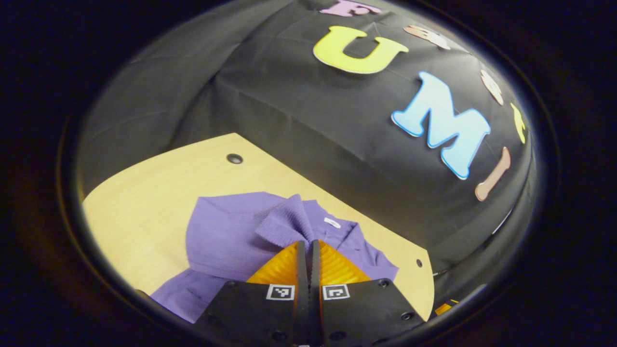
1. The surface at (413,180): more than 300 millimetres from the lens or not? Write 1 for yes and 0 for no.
1
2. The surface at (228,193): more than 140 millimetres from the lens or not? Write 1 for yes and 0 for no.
1
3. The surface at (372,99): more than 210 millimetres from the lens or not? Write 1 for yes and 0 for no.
1
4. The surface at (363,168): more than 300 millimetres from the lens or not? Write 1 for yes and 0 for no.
1
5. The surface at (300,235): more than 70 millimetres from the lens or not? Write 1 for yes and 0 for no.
1
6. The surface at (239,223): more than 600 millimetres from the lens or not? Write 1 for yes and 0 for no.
0
